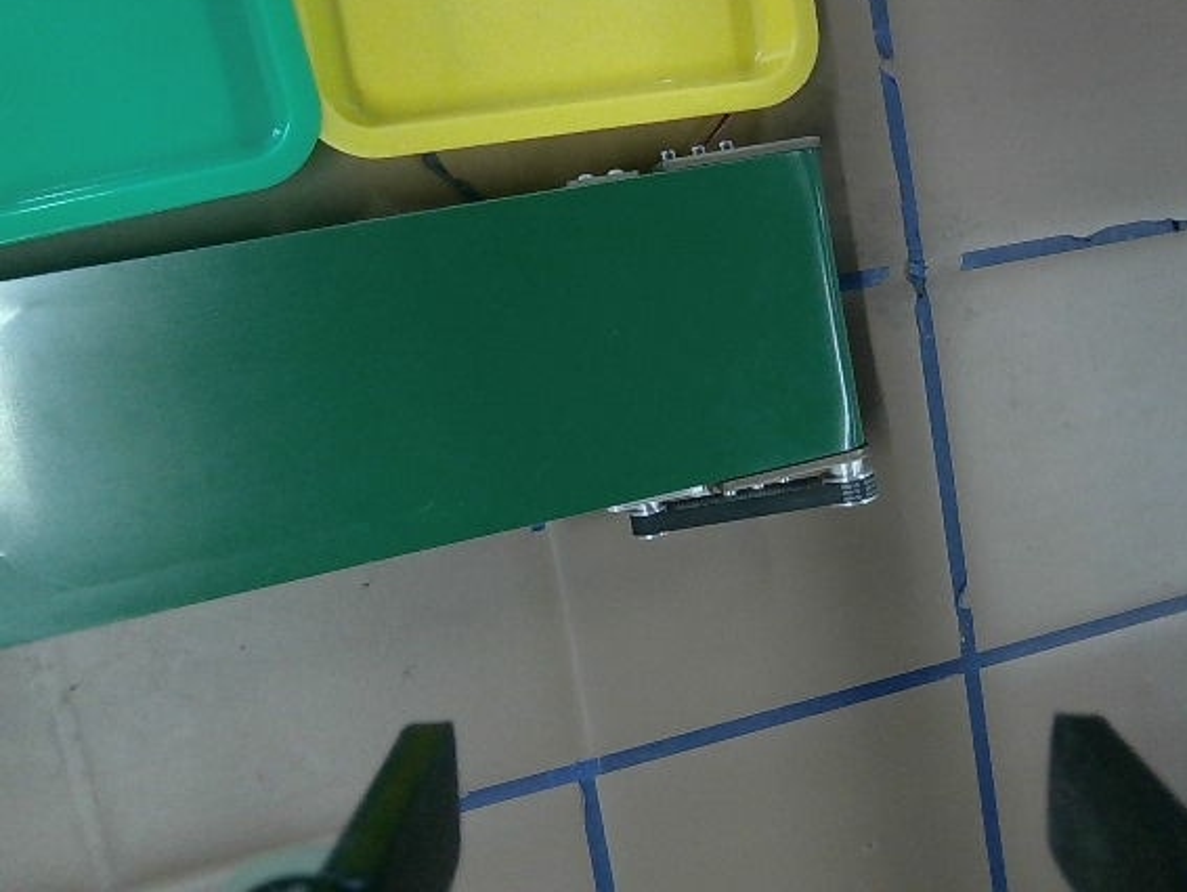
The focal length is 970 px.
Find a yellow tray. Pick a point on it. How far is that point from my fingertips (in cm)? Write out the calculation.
Where the fingertips would meet: pixel (749, 746), depth ≈ 16.0 cm
Yellow tray: pixel (472, 15), depth ≈ 49.2 cm
Forward = object depth - fingertip depth = 49.2 - 16.0 = 33.2 cm
Right of the fingertips ≈ -11.8 cm
Down from the fingertips ≈ -24.6 cm
Straight-line distance = sqrt(forward^2 + right^2 + down^2) = sqrt(33.2^2 + (-11.8)^2 + (-24.6)^2) = 43.0 cm
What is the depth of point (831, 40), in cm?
53.8
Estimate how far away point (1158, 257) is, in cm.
59.8
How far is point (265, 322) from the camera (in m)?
0.416
